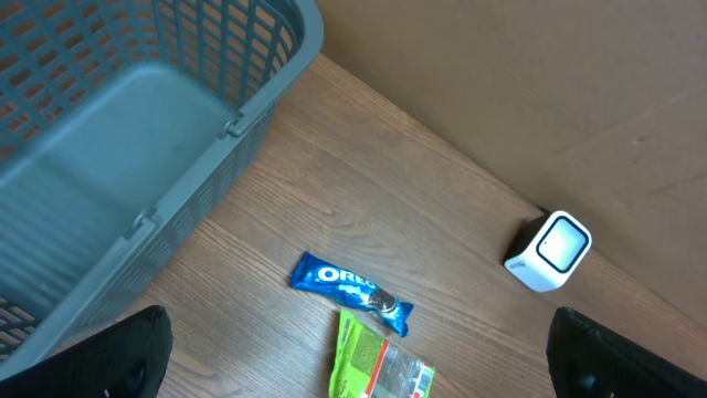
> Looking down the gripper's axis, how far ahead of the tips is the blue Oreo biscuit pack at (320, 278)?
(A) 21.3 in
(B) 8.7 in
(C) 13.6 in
C
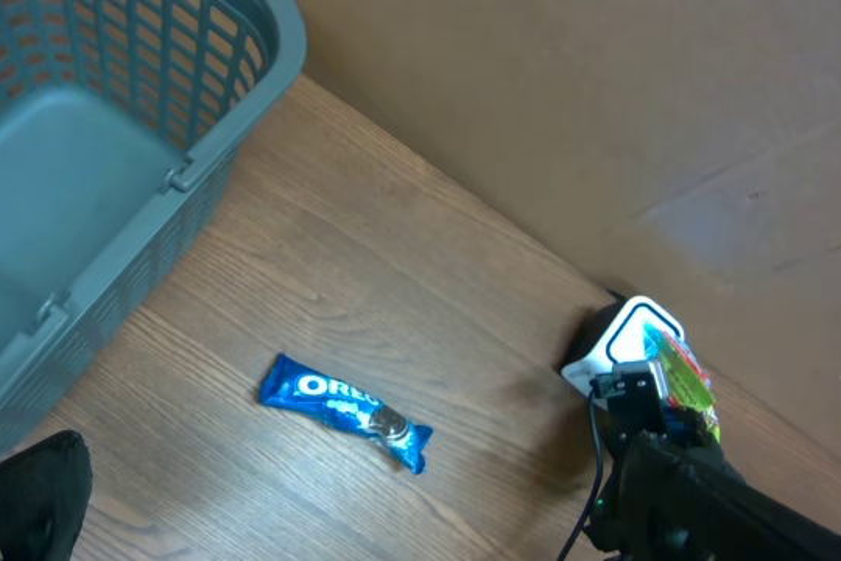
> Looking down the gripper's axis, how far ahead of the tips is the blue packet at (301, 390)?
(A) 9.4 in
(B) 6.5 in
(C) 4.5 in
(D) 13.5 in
D
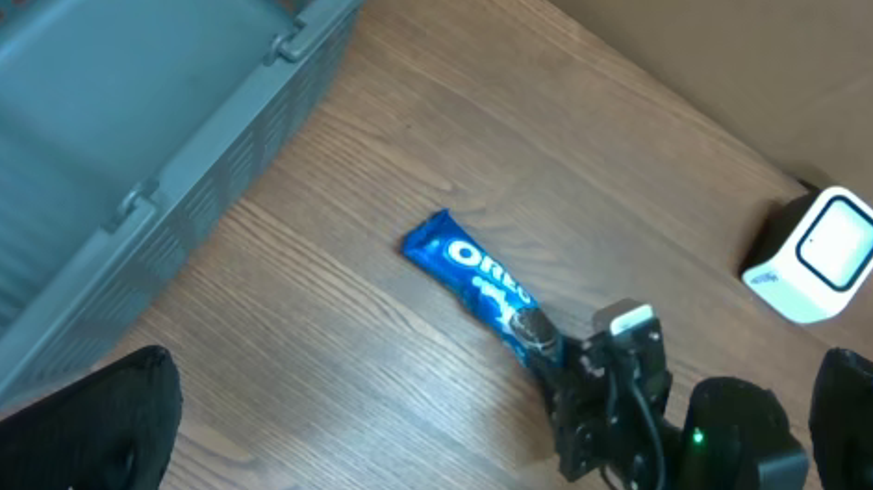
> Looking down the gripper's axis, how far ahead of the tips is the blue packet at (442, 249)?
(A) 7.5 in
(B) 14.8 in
B
